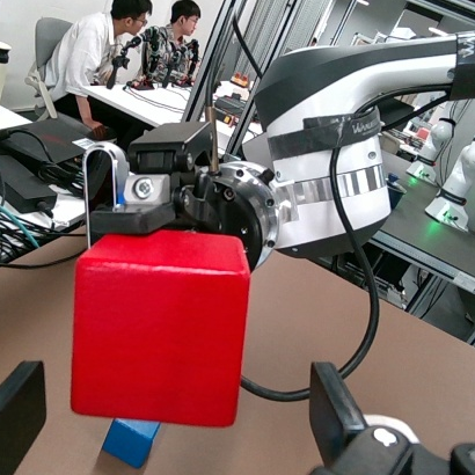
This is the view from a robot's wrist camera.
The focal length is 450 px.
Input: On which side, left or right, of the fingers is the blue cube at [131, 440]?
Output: Hmm, left.
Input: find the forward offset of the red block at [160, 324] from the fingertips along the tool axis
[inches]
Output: Still 0.9 inches.
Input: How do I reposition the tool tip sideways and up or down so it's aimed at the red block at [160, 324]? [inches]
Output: Correction is 0.4 inches left and 0.4 inches up.
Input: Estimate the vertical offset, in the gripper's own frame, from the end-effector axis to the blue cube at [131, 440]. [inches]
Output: 9.2 inches down relative to the gripper axis.
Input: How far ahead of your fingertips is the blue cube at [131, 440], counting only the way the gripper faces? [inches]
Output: 12.4 inches along the approach axis.
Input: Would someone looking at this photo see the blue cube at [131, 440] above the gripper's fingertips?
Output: No.
